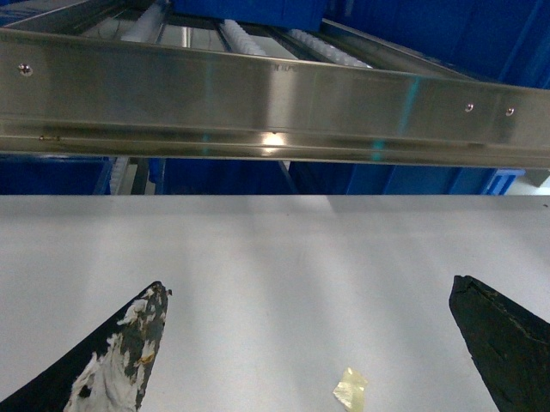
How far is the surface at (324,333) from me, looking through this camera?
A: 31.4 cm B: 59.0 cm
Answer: A
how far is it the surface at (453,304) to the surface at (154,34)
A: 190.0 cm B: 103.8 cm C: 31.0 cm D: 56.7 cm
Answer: D
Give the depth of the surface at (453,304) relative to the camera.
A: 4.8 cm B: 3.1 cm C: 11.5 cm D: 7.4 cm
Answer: C
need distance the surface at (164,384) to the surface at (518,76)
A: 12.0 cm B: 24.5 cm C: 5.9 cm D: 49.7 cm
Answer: D
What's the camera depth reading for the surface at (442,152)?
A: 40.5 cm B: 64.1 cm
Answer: A
